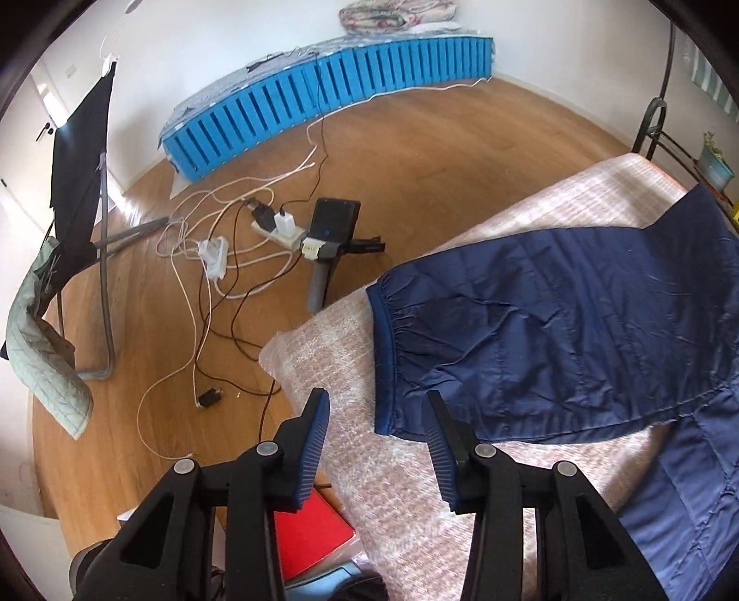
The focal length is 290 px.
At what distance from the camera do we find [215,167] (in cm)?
105.6

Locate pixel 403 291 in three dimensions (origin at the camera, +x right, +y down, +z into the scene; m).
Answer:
(0.022, -0.020, 0.200)

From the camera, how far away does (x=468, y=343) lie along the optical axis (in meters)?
0.17

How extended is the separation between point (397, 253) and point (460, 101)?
3.181 feet

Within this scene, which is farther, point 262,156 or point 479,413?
point 262,156

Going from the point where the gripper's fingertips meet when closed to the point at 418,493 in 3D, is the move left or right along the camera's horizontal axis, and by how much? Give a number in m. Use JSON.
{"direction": "right", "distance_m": 0.025}

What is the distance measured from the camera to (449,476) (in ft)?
0.23

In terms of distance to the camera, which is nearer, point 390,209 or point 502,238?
point 502,238

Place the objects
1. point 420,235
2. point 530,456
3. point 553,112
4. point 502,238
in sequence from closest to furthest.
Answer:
point 530,456
point 502,238
point 420,235
point 553,112

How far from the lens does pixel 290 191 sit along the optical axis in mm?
810

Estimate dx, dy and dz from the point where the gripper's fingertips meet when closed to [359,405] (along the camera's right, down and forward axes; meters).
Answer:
(-0.009, 0.015, 0.039)

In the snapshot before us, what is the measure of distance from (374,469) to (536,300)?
0.15 m

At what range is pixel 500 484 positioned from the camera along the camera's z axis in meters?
0.06

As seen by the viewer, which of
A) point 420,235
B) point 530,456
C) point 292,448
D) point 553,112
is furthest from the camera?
point 553,112

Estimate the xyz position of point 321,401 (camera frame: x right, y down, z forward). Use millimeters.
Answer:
(-19, 32, 106)

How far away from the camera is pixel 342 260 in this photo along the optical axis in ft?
2.11

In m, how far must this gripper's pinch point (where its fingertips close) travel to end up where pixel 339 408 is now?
0.05

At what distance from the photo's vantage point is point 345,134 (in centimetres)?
93.3

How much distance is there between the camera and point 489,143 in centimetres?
76.6

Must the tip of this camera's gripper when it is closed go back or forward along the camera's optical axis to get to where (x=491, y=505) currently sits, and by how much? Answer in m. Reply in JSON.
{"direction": "back", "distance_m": 0.077}

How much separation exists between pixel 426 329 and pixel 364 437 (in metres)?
0.08

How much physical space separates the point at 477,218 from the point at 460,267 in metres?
0.52

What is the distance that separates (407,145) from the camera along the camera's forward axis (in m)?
0.82

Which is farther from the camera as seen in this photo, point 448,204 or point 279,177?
point 279,177

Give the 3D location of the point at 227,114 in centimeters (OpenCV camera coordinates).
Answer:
(-63.4, -90.2, 88.6)

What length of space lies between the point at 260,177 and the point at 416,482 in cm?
107.2

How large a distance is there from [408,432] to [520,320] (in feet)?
0.33
